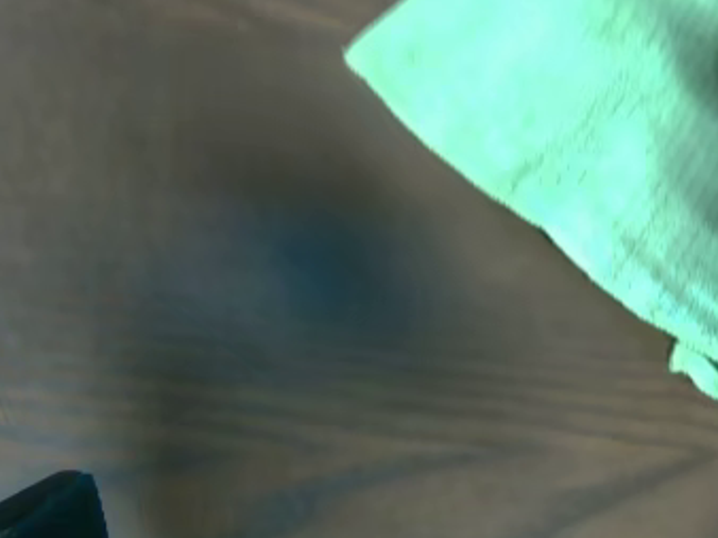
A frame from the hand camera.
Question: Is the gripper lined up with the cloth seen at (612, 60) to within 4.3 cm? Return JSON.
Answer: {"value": false}

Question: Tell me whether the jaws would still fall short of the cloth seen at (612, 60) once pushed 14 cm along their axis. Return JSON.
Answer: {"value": true}

